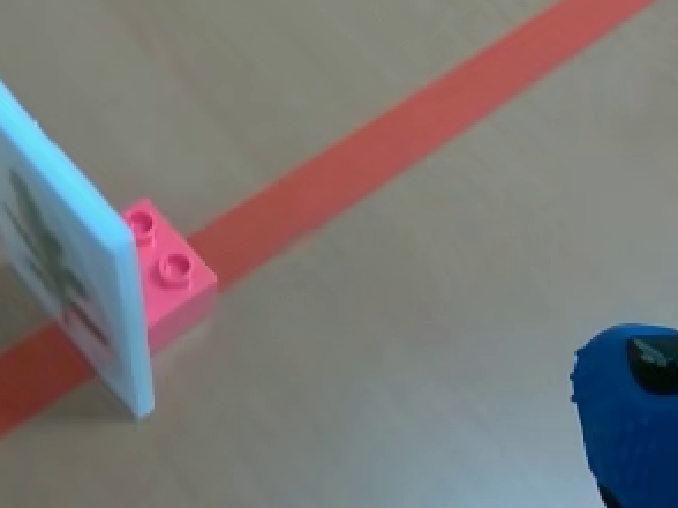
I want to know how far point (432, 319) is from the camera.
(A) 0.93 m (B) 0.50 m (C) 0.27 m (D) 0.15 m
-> (C)
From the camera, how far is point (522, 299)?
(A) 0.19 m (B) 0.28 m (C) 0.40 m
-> (B)
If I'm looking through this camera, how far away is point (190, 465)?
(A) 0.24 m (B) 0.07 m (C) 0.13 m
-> (A)
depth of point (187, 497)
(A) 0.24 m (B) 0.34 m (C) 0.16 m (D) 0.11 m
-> (A)
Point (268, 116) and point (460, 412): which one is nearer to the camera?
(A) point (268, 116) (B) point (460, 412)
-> (B)
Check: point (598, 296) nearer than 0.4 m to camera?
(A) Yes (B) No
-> (A)
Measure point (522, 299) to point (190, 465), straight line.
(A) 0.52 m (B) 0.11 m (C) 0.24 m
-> (B)
